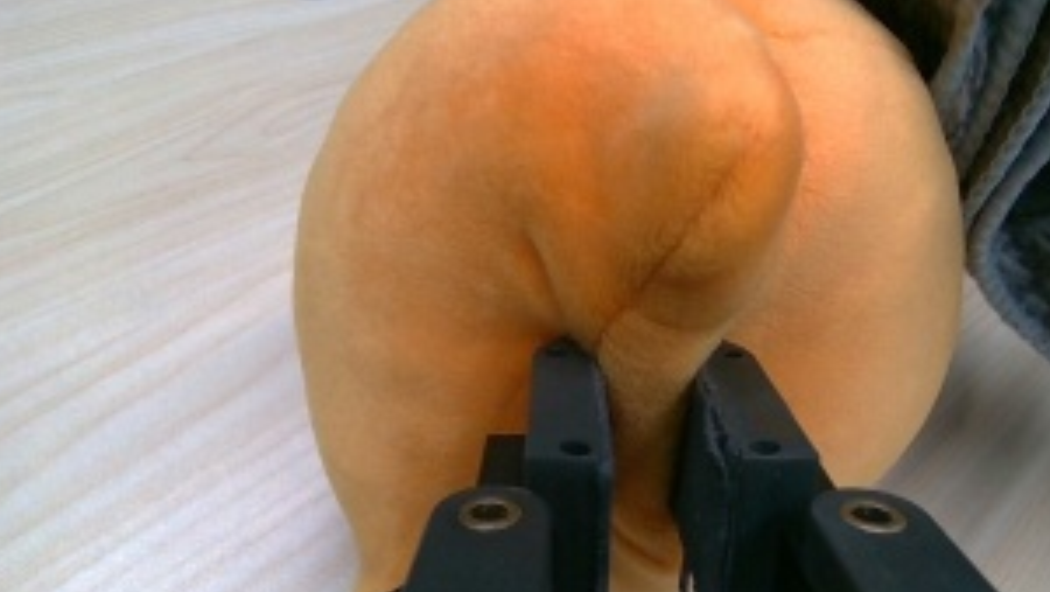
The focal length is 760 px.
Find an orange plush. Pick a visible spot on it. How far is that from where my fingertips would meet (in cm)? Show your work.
Where the fingertips would meet: at (643, 404), depth ≈ 11.2 cm
Orange plush: at (631, 169), depth ≈ 8.5 cm
Forward = object depth - fingertip depth = 8.5 - 11.2 = -2.7 cm
Right of the fingertips ≈ -0.4 cm
Down from the fingertips ≈ -2.8 cm
Total distance = √(forward² + right² + down²) = √((-2.7)² + (-0.4)² + (-2.8)²) = 3.9 cm
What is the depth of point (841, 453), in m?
0.116
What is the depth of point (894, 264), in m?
0.101
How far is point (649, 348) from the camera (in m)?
0.093
